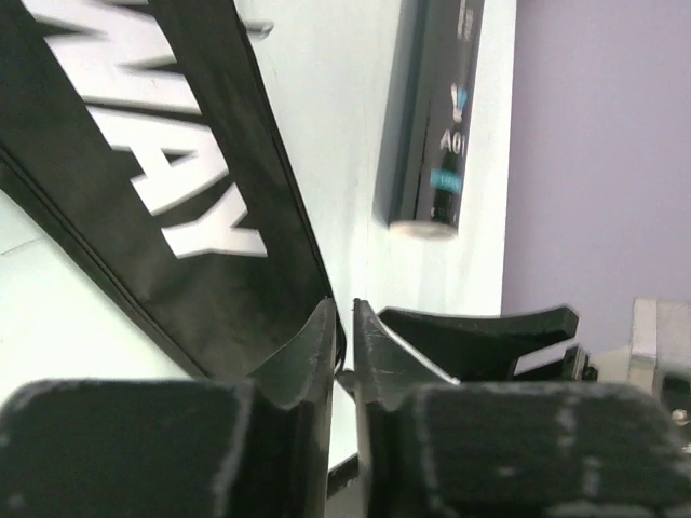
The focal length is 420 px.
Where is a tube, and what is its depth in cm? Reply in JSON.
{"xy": [439, 89], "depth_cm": 39.3}
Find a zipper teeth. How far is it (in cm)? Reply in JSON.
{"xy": [15, 167], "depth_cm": 16.9}
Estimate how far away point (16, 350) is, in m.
0.180
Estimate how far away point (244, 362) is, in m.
0.258
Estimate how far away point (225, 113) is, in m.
0.245
